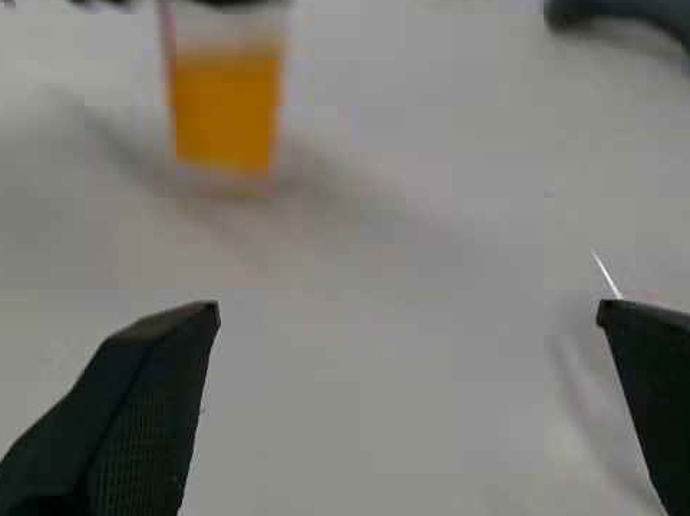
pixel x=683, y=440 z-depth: 77 millimeters
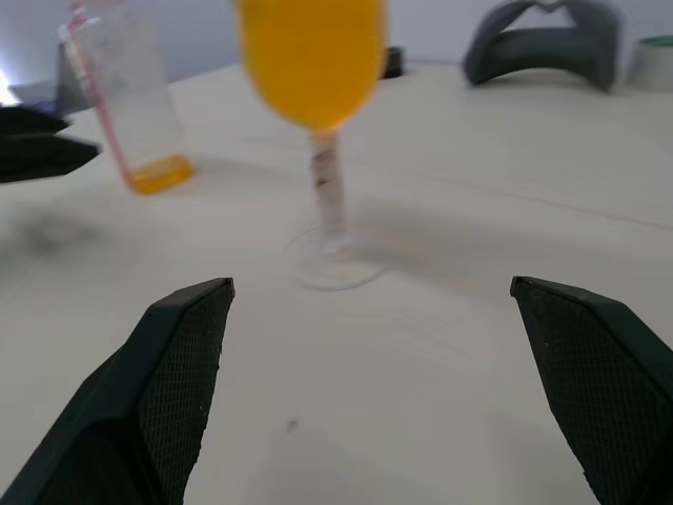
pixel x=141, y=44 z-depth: 316 millimeters
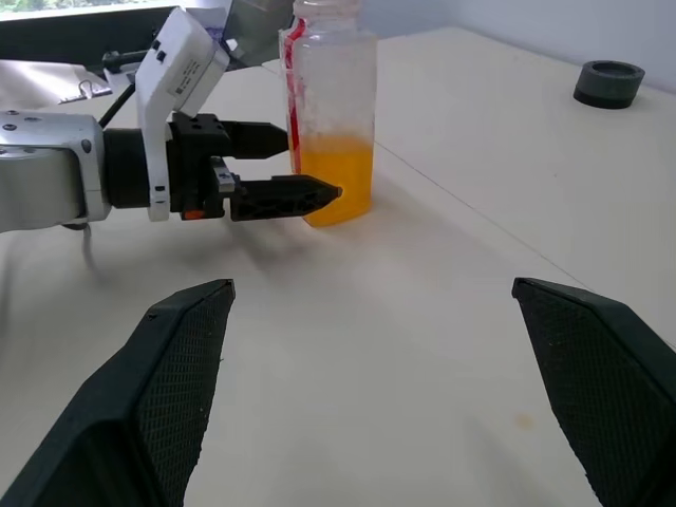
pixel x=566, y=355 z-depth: 82 millimeters
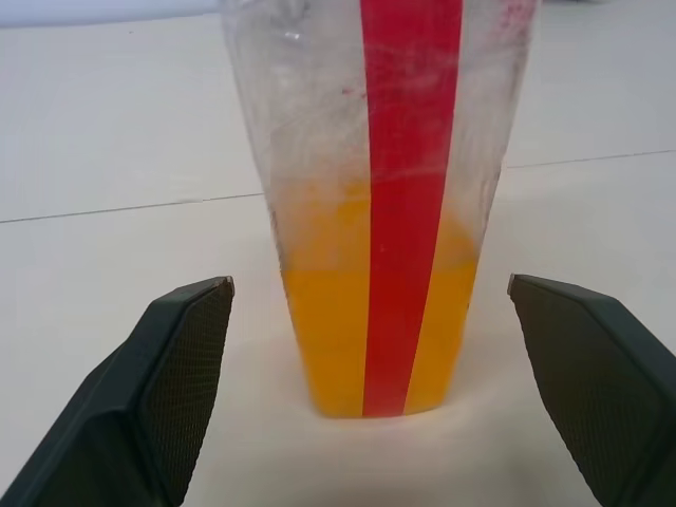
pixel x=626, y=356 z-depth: 64 millimeters
